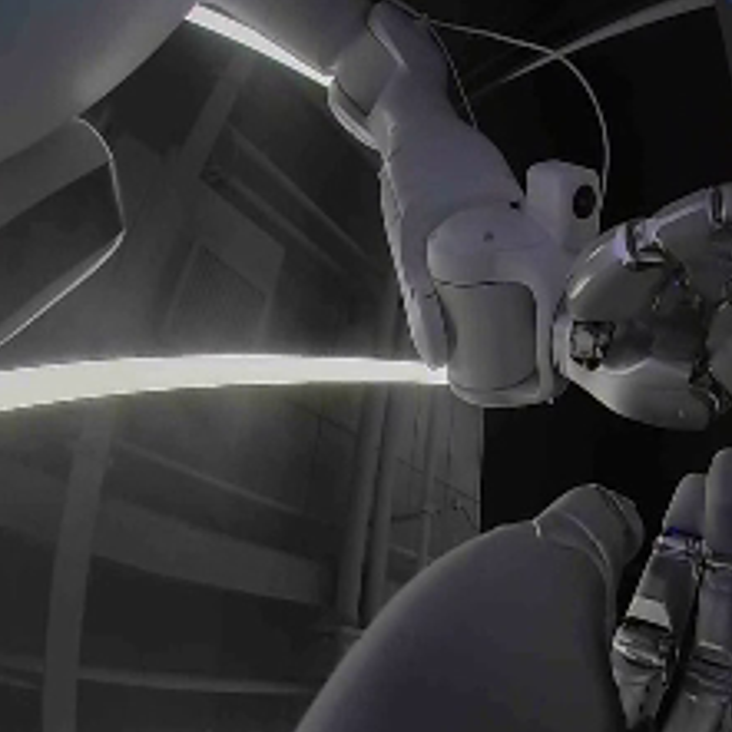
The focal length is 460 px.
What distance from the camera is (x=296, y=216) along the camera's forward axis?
111.70 inches

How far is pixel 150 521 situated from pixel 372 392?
1085mm

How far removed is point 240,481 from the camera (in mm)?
2208

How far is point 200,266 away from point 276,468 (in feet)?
3.136

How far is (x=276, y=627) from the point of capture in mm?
2096

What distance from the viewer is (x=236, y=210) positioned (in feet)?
8.718

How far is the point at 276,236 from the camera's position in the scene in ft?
9.014

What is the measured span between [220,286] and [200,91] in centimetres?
100.1

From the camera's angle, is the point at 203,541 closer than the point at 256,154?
Yes

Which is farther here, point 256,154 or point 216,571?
point 256,154

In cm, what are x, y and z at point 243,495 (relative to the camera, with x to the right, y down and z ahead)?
(-60.6, 46.3, 218.7)

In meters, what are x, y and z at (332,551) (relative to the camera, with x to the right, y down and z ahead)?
(-0.201, 0.768, 2.365)

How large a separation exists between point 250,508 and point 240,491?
8.5 cm

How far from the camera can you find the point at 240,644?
78.74 inches

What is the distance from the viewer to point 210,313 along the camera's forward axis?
2449 millimetres

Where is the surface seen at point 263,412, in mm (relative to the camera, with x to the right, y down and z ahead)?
(-519, 169, 2336)

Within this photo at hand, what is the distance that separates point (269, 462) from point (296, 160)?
1.524m

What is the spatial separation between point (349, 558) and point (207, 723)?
3.094 feet

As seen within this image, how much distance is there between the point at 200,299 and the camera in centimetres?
244.3

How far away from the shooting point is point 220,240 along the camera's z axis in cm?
256.4
